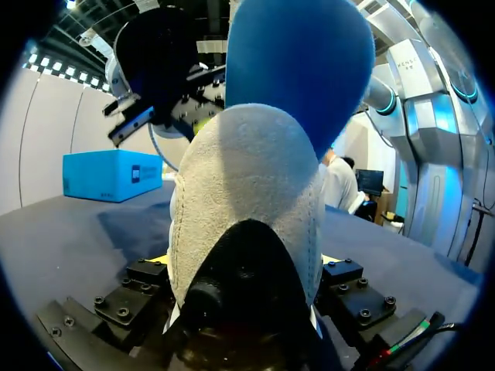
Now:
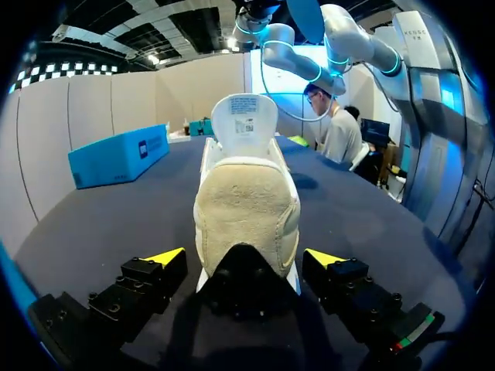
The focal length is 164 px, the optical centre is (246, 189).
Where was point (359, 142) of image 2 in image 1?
[354, 190]
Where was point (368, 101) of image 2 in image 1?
[363, 151]
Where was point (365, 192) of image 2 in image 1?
[368, 231]
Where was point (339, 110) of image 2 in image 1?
[335, 159]
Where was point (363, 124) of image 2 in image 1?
[357, 175]
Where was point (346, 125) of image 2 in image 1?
[341, 173]
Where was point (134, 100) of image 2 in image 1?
[137, 131]
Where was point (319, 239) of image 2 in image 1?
hidden
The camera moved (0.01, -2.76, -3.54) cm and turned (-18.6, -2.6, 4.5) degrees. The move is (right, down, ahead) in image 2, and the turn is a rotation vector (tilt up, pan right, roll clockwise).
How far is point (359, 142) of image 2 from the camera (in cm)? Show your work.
Same point in image 1: (354, 190)
Lens distortion: too large to triangulate
Depth by eye ≈ 84.3 cm
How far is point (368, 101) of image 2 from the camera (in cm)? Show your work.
Same point in image 1: (363, 151)
Lens distortion: too large to triangulate
Depth by eye ≈ 192.0 cm
